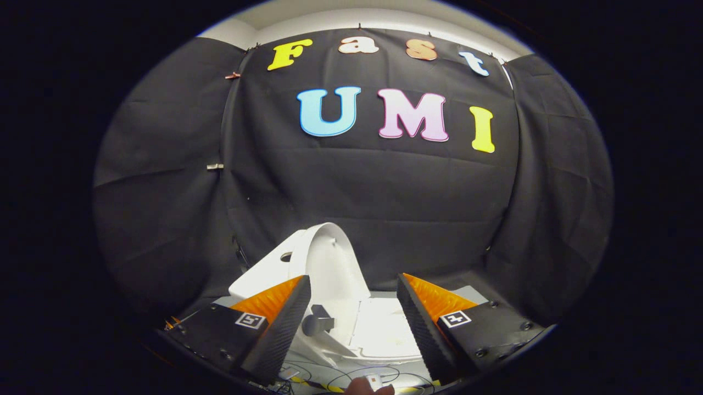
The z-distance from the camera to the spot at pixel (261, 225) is 1044 millimeters.
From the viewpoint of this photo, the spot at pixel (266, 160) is 899 millimeters away.
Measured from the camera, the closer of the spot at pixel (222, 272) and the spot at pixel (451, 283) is the spot at pixel (222, 272).
